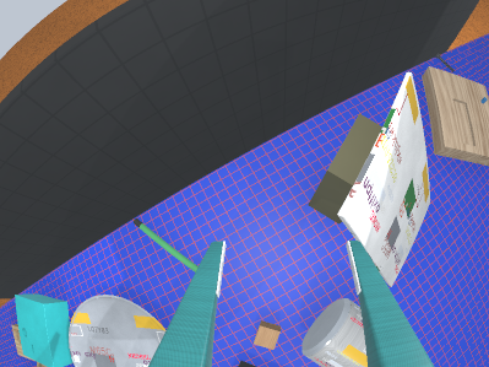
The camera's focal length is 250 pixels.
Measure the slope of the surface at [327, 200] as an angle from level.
90 deg
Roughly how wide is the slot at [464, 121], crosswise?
0.030 metres
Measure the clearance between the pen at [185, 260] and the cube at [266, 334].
0.075 metres
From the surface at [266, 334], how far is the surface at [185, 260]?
0.125 metres
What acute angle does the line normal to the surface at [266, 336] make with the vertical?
0 deg
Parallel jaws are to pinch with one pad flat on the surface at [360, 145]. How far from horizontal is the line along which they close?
90 deg
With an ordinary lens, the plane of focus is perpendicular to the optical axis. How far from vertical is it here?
72 deg
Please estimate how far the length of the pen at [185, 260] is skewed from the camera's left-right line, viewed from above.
33 deg
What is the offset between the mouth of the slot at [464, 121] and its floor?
0.005 metres
